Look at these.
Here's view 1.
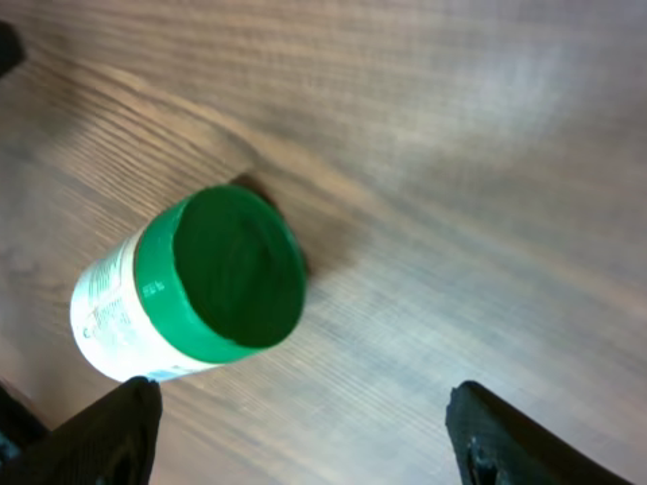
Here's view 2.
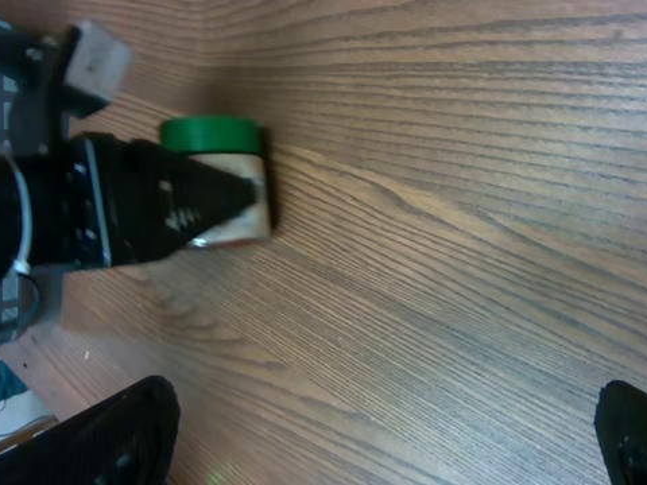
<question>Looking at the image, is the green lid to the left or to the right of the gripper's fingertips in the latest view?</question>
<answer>left</answer>
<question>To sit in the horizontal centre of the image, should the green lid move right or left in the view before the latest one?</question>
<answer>right</answer>
